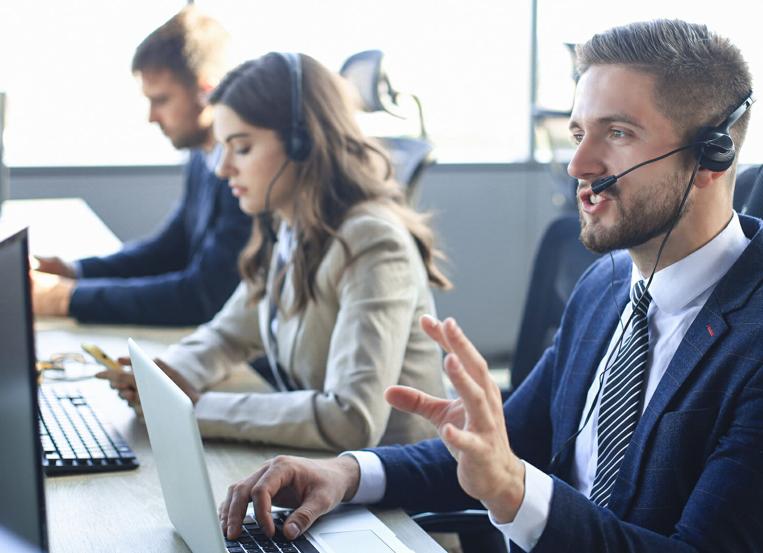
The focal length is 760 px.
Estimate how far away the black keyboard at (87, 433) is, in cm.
111.6
